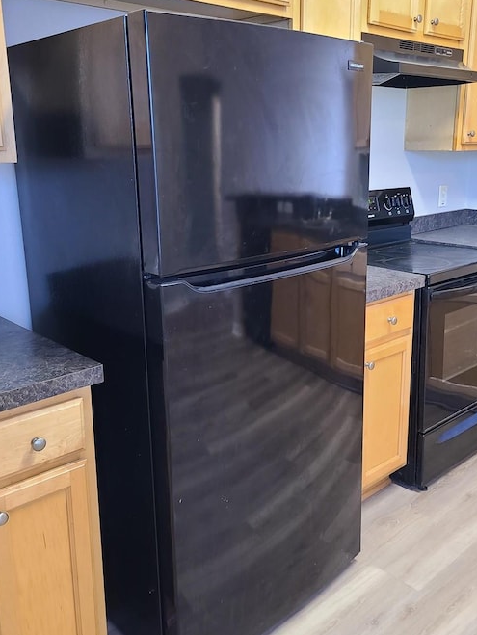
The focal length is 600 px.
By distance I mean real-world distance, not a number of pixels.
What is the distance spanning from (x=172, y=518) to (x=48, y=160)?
955 mm

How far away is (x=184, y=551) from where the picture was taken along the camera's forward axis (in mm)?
1484

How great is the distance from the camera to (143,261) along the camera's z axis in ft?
4.33

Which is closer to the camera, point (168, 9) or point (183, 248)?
point (183, 248)

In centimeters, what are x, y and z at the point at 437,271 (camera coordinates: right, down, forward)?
(76, -18, 224)

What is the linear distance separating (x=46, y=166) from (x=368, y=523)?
169cm

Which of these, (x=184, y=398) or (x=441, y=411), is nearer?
(x=184, y=398)

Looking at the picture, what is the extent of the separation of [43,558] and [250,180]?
0.99m

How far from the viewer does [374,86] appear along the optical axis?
2.70m

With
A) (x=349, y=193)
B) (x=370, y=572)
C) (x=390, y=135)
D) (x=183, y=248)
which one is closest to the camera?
(x=183, y=248)

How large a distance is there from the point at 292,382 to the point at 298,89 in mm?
750

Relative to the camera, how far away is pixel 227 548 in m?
1.57

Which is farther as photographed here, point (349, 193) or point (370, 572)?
point (370, 572)

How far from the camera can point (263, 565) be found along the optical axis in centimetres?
167

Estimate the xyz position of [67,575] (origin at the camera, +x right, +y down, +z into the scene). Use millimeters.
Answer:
(-404, 612, 1464)

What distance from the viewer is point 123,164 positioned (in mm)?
1294

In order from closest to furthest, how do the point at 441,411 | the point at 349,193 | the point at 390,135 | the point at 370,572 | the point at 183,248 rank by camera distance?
the point at 183,248, the point at 349,193, the point at 370,572, the point at 441,411, the point at 390,135

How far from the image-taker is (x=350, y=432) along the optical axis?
1881mm

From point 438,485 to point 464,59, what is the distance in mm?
1914

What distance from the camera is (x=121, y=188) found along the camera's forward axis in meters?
1.32

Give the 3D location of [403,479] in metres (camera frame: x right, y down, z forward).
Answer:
(0.69, 0.67, 2.49)

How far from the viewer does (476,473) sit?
2.58 meters

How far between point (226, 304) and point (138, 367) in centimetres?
25
